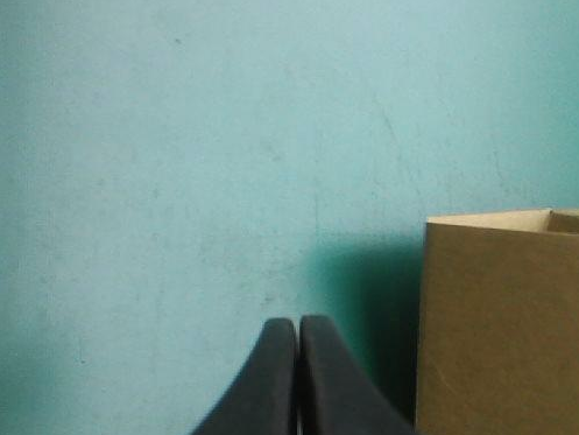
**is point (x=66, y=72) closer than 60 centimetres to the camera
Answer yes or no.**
Yes.

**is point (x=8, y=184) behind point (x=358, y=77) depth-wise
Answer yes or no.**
No.

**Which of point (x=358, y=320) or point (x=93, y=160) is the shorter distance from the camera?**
Point (x=93, y=160).

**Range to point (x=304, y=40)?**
35.1 centimetres.

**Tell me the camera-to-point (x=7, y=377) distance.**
23.7 centimetres.

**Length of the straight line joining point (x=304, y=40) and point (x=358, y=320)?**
17.1 centimetres.

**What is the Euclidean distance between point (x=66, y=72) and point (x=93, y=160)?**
4.3 centimetres.

